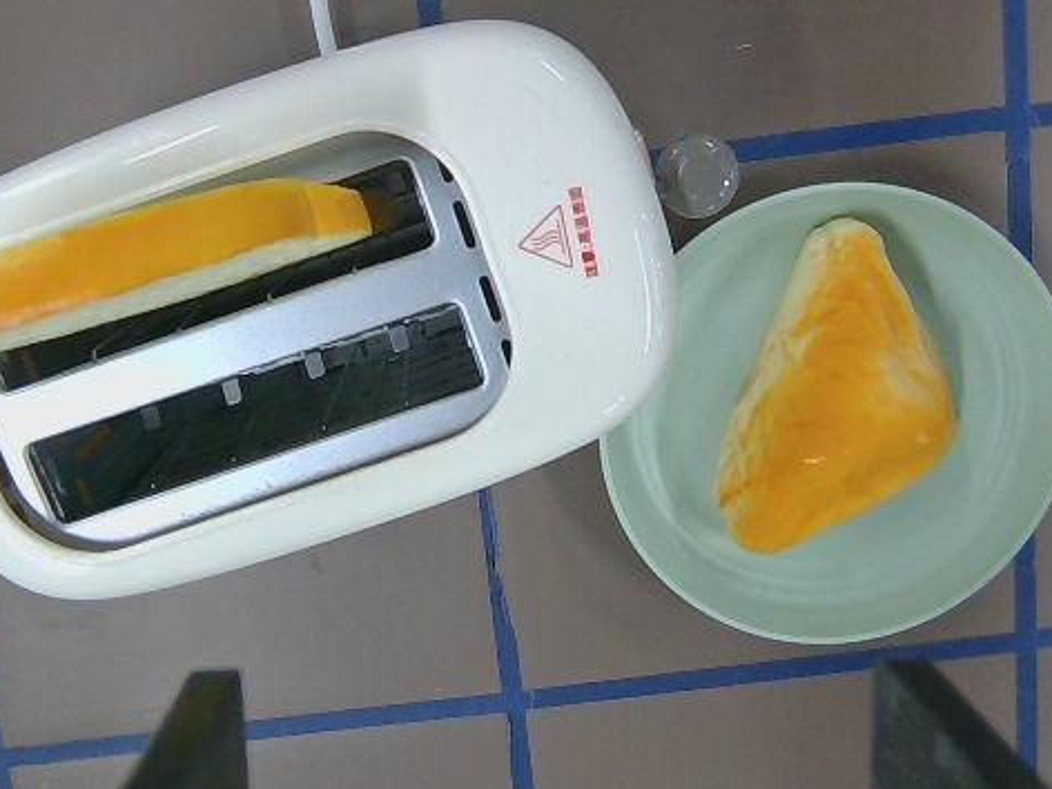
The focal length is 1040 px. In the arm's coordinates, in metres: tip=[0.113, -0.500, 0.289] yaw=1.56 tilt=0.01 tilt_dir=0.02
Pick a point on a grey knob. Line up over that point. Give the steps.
Grey knob: pixel (698, 172)
Where the gripper would land: (518, 460)
Error right in the picture ≈ 0.054 m
Error up in the picture ≈ 0.079 m
Picture right, in the arm's axes = (cos(yaw), sin(yaw)) = (cos(1.56), sin(1.56)) = (0.011, 1.000)
Picture up, in the arm's axes = (-sin(yaw), cos(yaw)) = (-1.000, 0.011)
Move = error right × picture right + error up × picture up = 0.054 × (0.011, 1.000) + 0.079 × (-1.000, 0.011) = (-0.078, 0.055) m
Target = tip + move = (0.113, -0.500) + (-0.078, 0.055) = (0.035, -0.445) m
Distance to move = √((-0.078)² + 0.055²) = 0.095 m
Lined up before moving (within 0.02 m)? 0.095 ≥ 0.02, so no
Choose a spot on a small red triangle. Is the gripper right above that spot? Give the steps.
Small red triangle: pixel (547, 235)
Where the gripper would land: (518, 460)
Error right in the picture ≈ 0.008 m
Error up in the picture ≈ 0.063 m
Picture right, in the arm's axes = (cos(yaw), sin(yaw)) = (cos(1.56), sin(1.56)) = (0.011, 1.000)
Picture up, in the arm's axes = (-sin(yaw), cos(yaw)) = (-1.000, 0.011)
Move = error right × picture right + error up × picture up = 0.008 × (0.011, 1.000) + 0.063 × (-1.000, 0.011) = (-0.063, 0.009) m
Target = tip + move = (0.113, -0.500) + (-0.063, 0.009) = (0.050, -0.491) m
Distance to move = √((-0.063)² + 0.009²) = 0.064 m
Lined up (within 0.02 m)? 0.064 ≥ 0.02, so no
